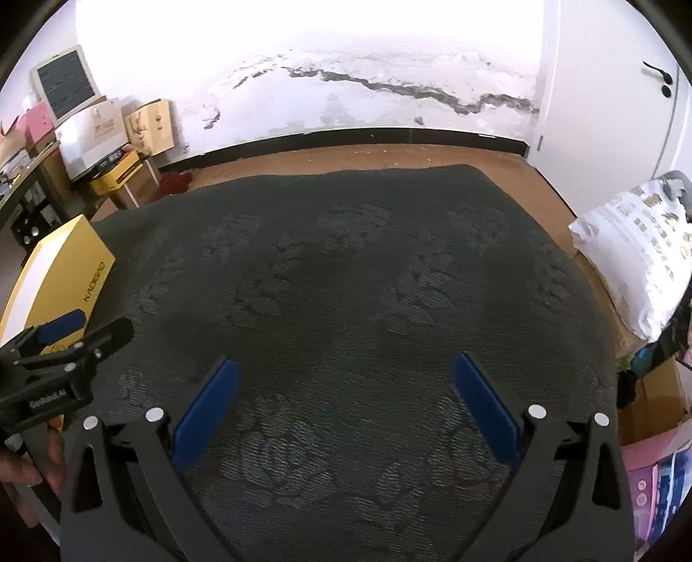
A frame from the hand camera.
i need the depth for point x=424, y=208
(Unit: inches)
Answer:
12.9 inches
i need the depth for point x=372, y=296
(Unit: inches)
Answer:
9.9 inches
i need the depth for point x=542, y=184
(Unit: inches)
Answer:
45.9 inches
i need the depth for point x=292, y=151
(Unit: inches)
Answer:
57.3 inches
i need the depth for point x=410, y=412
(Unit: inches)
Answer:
7.3 inches
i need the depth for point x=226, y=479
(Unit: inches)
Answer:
6.0 inches
